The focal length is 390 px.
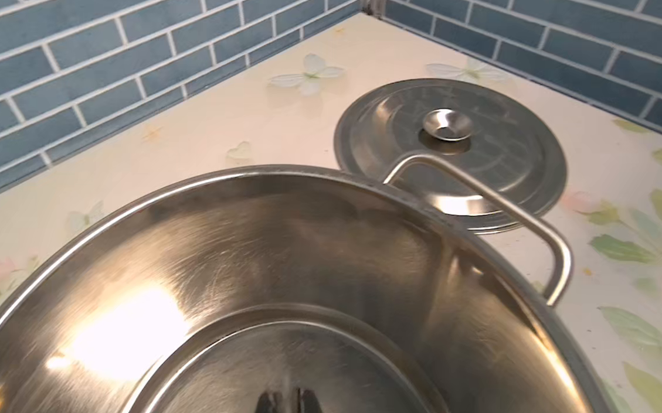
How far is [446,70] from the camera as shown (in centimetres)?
60.5

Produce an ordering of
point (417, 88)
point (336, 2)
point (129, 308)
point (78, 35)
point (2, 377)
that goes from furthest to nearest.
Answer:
point (336, 2)
point (417, 88)
point (78, 35)
point (129, 308)
point (2, 377)

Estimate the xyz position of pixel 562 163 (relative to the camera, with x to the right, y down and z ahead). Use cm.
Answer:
(26.0, -4.8, 48.1)

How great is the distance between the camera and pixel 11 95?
41.7 cm

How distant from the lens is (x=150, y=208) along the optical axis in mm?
207

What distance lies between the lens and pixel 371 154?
47.7 centimetres

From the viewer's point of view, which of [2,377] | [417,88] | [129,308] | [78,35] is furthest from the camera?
[417,88]

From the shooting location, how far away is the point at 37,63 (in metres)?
0.418

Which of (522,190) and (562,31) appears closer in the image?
(522,190)

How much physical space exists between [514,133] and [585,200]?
10.0cm

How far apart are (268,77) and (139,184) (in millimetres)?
253

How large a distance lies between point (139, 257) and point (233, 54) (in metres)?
0.473

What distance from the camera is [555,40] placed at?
0.593 metres

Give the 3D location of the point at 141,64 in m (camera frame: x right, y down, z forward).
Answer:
(-0.265, -0.185, 0.510)

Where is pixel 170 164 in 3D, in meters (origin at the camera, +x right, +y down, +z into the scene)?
(-0.205, -0.050, 0.476)

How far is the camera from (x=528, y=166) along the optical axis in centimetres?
47.0

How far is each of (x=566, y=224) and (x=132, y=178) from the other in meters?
0.483

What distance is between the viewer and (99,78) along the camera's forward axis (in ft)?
1.574

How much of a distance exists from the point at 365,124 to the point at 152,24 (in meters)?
0.312

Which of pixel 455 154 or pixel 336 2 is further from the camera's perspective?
pixel 336 2

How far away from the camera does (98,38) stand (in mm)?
453

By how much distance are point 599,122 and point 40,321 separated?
610 millimetres

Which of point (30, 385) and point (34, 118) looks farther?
point (34, 118)
